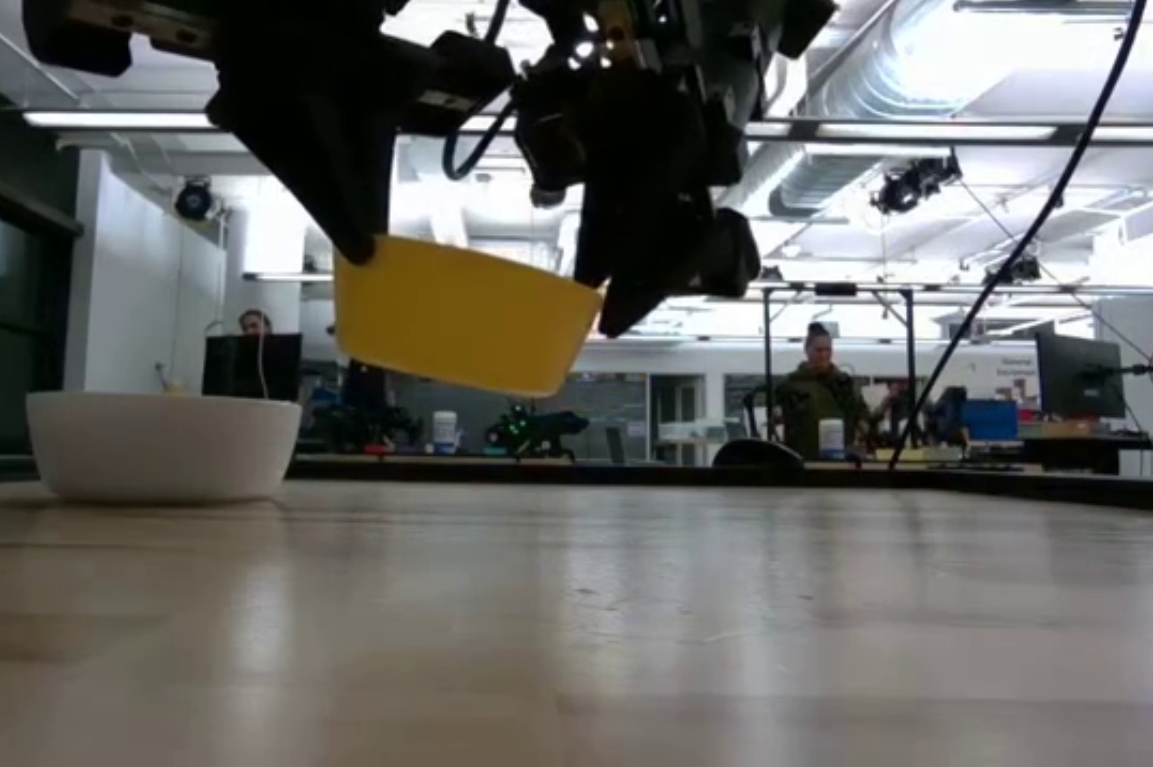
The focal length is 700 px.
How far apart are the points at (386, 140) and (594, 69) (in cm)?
12.3
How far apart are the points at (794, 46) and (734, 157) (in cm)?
11.0
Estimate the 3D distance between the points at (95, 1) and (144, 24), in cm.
1.7
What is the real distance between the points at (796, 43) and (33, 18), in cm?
34.7
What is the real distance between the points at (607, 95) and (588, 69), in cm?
5.8
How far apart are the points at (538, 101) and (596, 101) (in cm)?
6.6
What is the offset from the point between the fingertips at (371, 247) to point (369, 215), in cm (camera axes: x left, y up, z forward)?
0.0, 1.1, -0.5
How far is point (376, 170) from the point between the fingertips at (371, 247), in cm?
2.9
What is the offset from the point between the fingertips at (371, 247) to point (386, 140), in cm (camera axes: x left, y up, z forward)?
-0.5, 4.2, 0.5
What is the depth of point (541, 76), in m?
0.329
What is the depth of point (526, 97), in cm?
34.7
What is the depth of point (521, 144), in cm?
35.3
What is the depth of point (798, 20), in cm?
36.2
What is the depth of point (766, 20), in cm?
32.8
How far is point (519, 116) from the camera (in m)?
0.348
